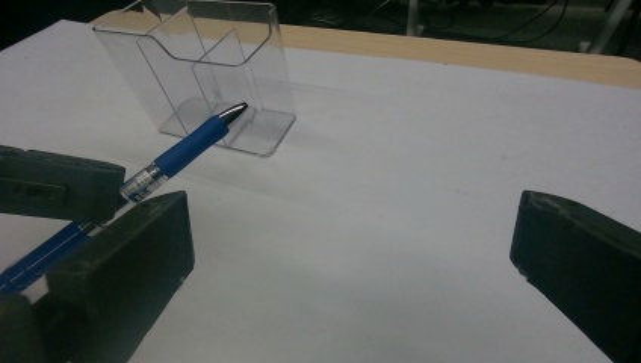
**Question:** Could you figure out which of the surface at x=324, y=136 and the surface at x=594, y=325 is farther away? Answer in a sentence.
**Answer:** When the surface at x=324, y=136 and the surface at x=594, y=325 are compared by camera distance, the farther is the surface at x=324, y=136.

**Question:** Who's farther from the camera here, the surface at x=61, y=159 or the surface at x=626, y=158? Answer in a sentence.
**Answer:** Between the surface at x=61, y=159 and the surface at x=626, y=158, the one lying at greater depth is the surface at x=626, y=158.

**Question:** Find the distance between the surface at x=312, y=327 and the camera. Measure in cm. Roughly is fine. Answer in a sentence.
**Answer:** In camera coordinates, the surface at x=312, y=327 has a depth of 18 centimeters.

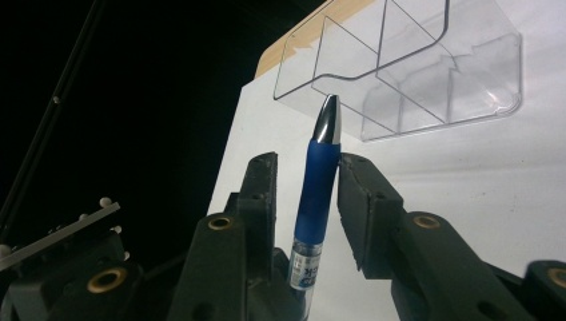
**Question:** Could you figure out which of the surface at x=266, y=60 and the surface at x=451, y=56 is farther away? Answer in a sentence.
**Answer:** When the surface at x=266, y=60 and the surface at x=451, y=56 are compared by camera distance, the farther is the surface at x=266, y=60.

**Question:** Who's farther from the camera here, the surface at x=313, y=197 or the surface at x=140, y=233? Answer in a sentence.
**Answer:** Between the surface at x=313, y=197 and the surface at x=140, y=233, the one lying at greater depth is the surface at x=140, y=233.

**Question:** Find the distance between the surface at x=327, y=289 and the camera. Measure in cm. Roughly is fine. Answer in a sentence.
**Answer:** In camera coordinates, the surface at x=327, y=289 has a depth of 26 centimeters.

